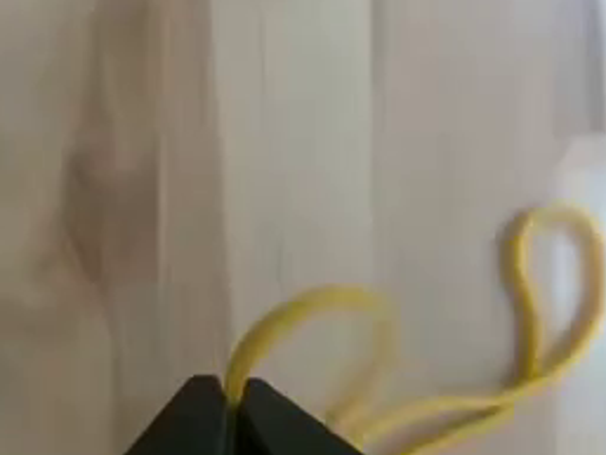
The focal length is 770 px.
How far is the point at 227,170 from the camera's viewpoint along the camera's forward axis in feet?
0.503

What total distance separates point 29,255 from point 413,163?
83mm

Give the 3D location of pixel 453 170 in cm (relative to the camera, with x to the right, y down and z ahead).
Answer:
(3.1, -1.2, 17.4)

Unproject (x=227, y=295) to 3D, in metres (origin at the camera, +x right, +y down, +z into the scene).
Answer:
(-0.015, 0.013, 0.150)

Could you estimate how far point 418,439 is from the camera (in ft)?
0.538

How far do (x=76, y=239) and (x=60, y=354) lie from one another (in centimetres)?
2.2

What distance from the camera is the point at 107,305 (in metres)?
0.140

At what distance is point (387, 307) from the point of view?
164 millimetres

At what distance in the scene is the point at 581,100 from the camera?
0.624 ft

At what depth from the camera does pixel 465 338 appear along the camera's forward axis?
0.171 m

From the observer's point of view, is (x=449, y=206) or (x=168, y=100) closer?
(x=168, y=100)

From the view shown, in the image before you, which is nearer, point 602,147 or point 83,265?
point 83,265

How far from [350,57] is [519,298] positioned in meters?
0.064

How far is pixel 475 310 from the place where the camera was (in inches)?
6.81

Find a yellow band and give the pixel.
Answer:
(524, 390)

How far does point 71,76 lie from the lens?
5.60 inches

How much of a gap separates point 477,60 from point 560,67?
0.022 meters

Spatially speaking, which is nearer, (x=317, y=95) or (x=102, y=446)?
(x=102, y=446)
